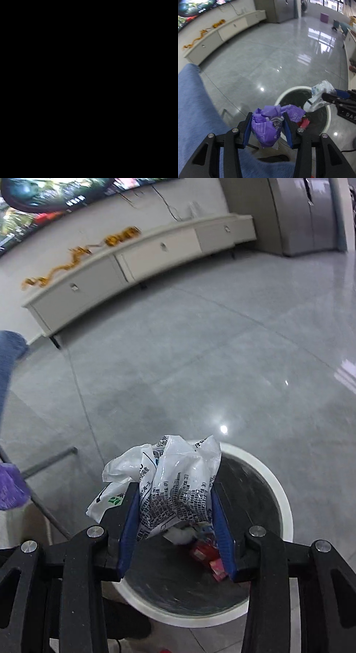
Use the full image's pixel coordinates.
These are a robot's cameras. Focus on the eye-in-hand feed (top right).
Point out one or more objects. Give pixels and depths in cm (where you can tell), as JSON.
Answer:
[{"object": "crumpled purple wrapper", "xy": [266, 128], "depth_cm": 8.3}, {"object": "white counter", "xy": [355, 65]}, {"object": "long white cabinet", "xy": [225, 31], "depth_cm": 103.6}, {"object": "round white trash bin", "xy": [296, 87], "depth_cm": 36.5}, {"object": "white bag", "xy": [319, 93], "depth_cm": 16.3}, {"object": "blue upholstered seat", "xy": [186, 109]}]

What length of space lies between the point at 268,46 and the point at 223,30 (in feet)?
2.731

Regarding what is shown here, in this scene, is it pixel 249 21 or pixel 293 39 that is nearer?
pixel 293 39

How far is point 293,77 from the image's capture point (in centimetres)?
71.5

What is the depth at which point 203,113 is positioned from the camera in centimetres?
13.3

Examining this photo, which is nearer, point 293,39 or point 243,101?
point 243,101

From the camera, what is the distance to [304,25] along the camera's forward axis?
1.430 metres

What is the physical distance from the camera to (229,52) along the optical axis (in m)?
1.112

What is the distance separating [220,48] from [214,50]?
0.136 m

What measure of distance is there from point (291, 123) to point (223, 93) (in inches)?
30.66

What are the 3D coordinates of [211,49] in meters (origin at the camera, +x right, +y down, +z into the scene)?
(-0.880, -0.640, 1.028)

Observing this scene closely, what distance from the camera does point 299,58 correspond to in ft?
2.713

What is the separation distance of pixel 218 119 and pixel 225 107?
57.8 cm

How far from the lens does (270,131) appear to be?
0.083 m

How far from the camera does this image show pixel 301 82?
2.230ft

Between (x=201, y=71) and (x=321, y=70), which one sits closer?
(x=321, y=70)

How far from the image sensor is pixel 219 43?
3.586 ft

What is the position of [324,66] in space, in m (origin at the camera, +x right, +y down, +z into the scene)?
(0.621, -0.249, 0.736)
